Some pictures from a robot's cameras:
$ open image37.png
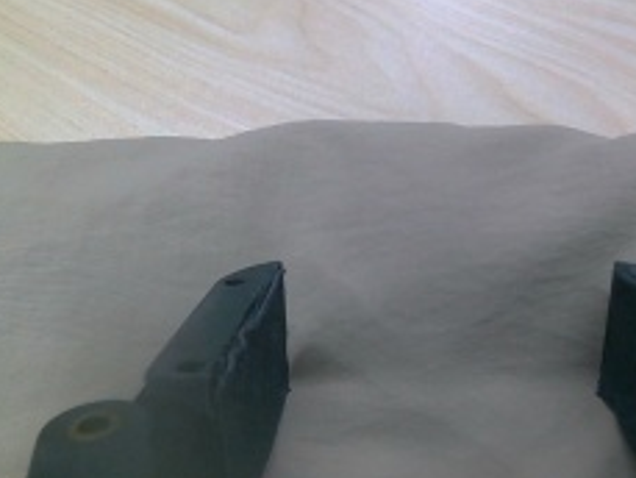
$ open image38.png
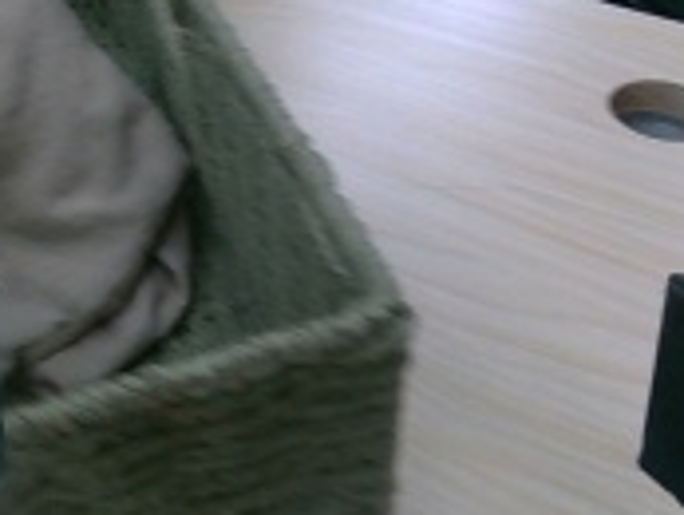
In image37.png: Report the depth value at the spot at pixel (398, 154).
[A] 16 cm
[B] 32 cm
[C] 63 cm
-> A
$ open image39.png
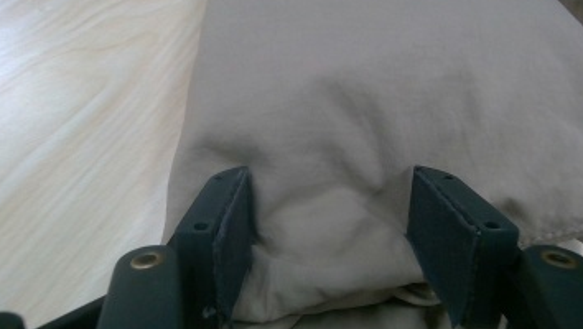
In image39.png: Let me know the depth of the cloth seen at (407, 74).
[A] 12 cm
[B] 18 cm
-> A
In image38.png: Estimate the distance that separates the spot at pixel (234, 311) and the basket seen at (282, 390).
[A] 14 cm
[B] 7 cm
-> A
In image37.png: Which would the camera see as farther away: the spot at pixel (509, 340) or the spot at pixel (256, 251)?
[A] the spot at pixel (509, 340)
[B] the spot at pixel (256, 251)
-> B
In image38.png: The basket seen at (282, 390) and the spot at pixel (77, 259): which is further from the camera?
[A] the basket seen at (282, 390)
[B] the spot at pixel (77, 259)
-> B
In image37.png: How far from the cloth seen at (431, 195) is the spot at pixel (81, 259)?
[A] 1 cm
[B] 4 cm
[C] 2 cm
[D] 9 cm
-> D
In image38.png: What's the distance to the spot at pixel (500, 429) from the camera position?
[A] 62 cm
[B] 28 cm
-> B
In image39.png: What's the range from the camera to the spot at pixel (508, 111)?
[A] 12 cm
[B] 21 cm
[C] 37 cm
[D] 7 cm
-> A
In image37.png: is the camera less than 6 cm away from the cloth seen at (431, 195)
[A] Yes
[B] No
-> B
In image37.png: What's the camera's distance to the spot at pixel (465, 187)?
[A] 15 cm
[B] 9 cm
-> A
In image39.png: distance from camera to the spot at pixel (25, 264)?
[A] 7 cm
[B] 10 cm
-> B
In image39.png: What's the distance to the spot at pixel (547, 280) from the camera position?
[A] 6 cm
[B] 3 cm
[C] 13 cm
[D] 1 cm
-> A
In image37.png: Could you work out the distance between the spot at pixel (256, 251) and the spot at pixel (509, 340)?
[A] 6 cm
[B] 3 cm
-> A
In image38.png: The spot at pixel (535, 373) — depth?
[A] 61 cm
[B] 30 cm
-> B
